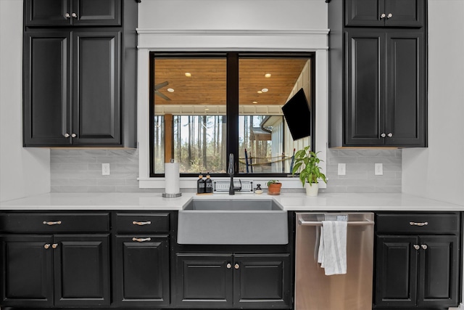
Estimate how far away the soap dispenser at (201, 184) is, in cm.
251.2
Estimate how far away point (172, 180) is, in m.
2.389
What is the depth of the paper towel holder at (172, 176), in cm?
236.3
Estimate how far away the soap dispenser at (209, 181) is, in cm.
253.1
